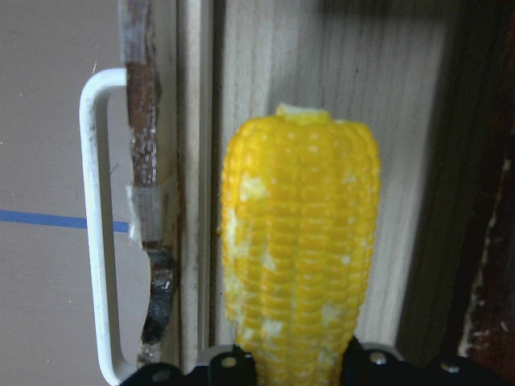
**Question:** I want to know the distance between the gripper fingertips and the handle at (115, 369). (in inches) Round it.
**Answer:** 4

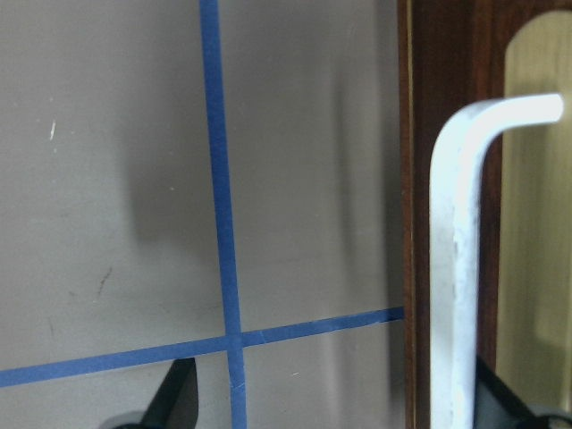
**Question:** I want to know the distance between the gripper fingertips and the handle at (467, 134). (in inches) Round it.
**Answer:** 4

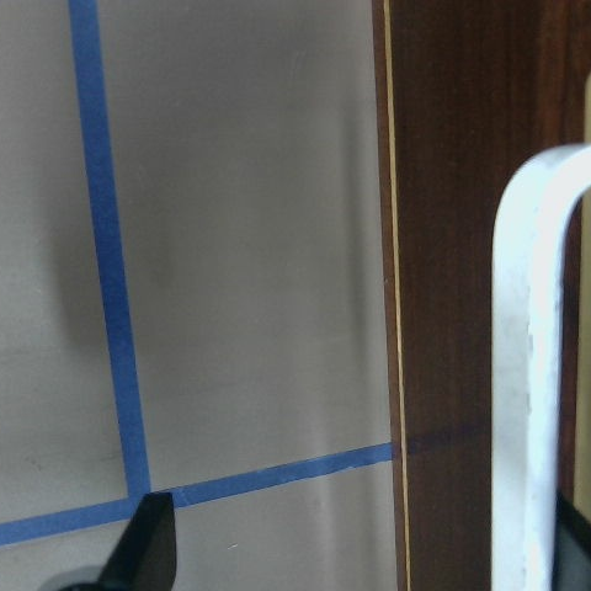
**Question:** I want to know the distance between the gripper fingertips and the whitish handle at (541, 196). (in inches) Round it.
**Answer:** 4

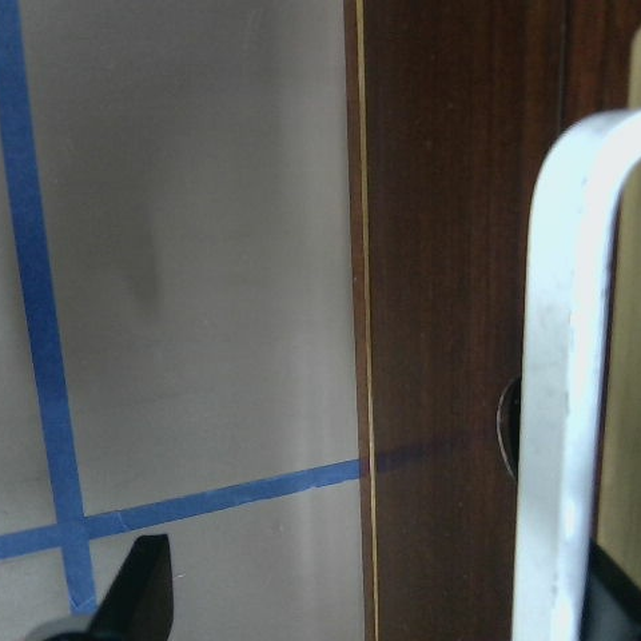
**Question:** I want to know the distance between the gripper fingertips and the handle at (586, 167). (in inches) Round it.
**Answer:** 4

